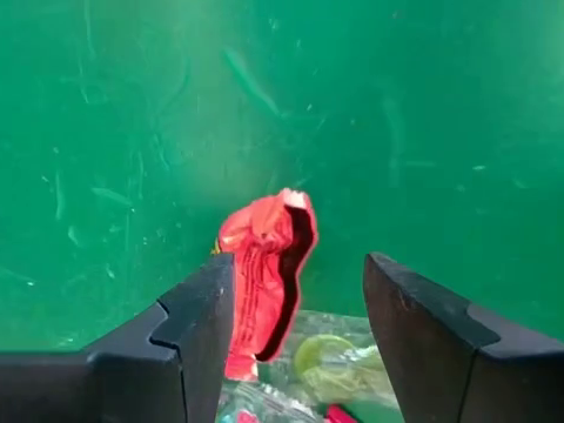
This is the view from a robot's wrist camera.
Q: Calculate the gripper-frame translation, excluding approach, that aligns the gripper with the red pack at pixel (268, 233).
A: Left: 0.5 inches / up: 0.1 inches.
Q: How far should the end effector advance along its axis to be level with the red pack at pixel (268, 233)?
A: 0.9 inches.
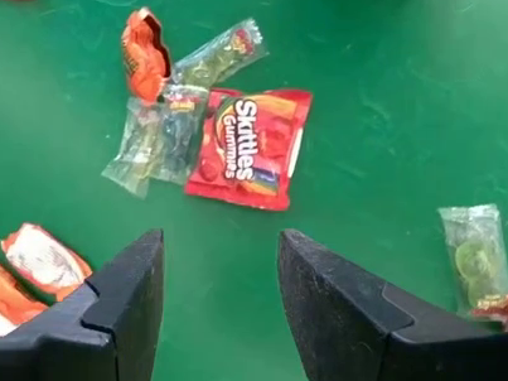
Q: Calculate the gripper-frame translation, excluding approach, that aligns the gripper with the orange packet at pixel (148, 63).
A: Left: 1.8 inches / up: 1.2 inches.
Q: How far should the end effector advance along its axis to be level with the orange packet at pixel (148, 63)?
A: 9.3 inches.
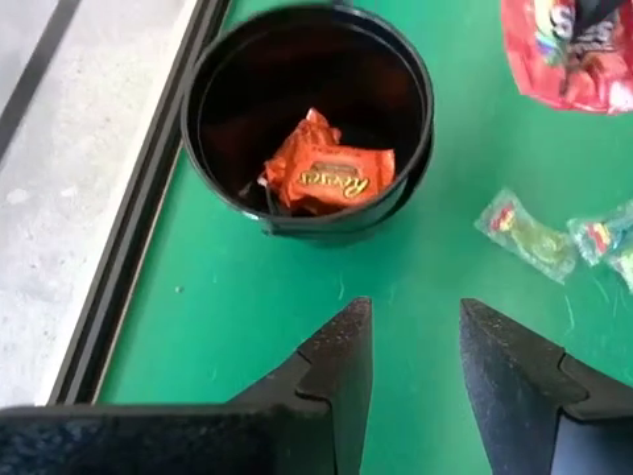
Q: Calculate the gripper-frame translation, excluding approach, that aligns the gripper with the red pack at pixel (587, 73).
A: Right: 3.6 inches / up: 2.4 inches.
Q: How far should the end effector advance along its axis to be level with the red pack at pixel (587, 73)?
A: 5.0 inches.
